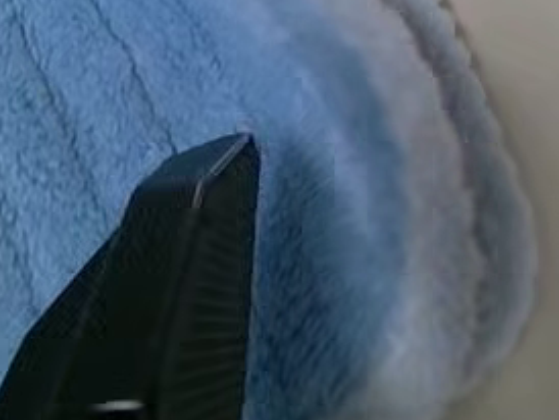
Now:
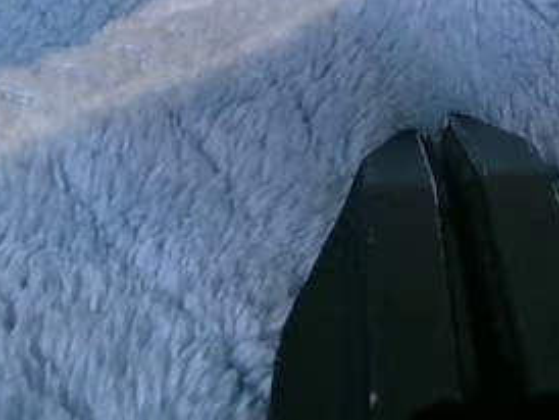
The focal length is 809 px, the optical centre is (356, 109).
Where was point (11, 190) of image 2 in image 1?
out of view
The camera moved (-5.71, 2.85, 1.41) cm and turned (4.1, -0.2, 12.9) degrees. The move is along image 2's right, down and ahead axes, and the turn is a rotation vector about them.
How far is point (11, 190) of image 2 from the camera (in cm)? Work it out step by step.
Match in image 1: out of view, so can't triangulate
Depth by eye ≈ 8.7 cm
